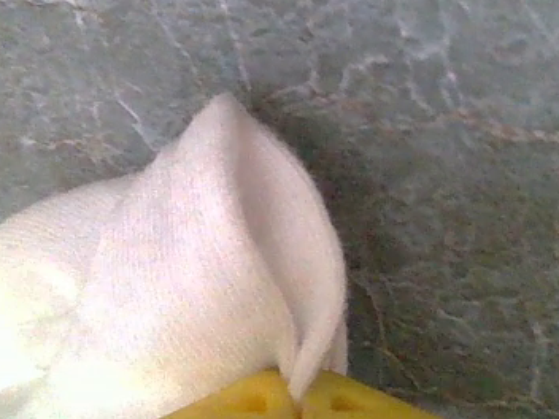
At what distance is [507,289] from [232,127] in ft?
0.144

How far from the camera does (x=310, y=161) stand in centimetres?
9.5

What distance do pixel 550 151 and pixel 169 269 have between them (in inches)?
2.04

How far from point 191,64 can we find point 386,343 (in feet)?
0.182

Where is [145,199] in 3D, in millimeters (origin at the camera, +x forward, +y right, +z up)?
(93, -20, 2)

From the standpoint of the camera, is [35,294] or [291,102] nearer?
[291,102]

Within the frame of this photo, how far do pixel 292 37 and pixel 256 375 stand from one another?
4.8 centimetres

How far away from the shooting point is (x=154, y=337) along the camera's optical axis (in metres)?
0.087

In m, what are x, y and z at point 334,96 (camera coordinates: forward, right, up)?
(0.089, 0.008, 0.016)

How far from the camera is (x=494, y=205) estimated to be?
0.080m

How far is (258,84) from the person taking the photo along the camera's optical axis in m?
0.096

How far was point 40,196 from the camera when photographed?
0.145 metres

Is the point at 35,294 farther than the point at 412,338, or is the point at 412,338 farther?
the point at 35,294

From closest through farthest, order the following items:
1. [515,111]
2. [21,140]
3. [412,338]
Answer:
[515,111] → [412,338] → [21,140]

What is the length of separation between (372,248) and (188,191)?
0.095 ft

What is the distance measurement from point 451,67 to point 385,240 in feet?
0.092

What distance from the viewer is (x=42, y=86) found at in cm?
13.0

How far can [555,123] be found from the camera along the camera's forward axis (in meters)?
0.072

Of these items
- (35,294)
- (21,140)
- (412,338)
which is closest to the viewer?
(412,338)

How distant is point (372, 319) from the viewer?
0.099 metres

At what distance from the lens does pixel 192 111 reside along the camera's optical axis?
0.107 m

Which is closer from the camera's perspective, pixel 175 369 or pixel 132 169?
pixel 175 369

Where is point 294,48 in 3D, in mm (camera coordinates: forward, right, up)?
(90, 2, 24)
